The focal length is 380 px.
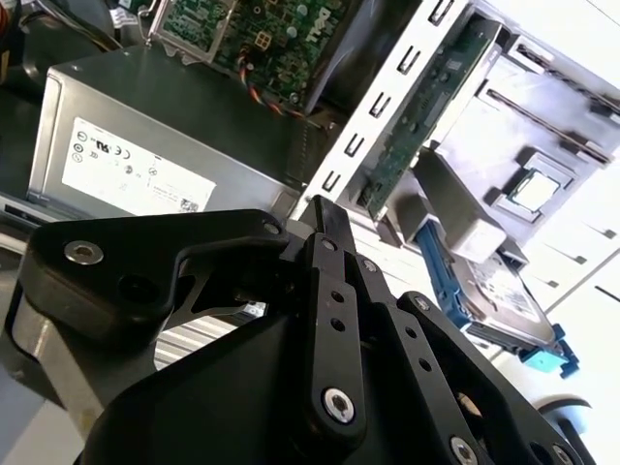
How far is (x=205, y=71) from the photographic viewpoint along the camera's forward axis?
11.82 inches

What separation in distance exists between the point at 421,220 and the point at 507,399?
0.280m

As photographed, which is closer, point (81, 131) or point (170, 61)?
point (81, 131)

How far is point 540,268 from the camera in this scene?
1.432 feet

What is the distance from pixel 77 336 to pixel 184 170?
156 millimetres

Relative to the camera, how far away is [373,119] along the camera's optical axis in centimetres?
17.9

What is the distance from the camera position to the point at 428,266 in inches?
12.94

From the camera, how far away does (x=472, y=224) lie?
0.796 feet

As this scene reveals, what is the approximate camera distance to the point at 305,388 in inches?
2.43

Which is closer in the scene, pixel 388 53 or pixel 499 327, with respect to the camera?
pixel 388 53

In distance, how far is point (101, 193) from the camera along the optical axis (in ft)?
0.719

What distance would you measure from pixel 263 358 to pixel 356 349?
0.061ft

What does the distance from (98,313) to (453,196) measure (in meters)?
0.270

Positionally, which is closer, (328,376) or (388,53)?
(328,376)

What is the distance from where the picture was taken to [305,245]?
0.398 feet

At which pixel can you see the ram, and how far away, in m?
(418, 120), 0.295 m

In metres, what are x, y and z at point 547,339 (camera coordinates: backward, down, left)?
(-0.290, 0.082, -0.183)

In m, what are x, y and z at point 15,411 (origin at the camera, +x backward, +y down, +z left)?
(-0.384, 0.182, 0.296)
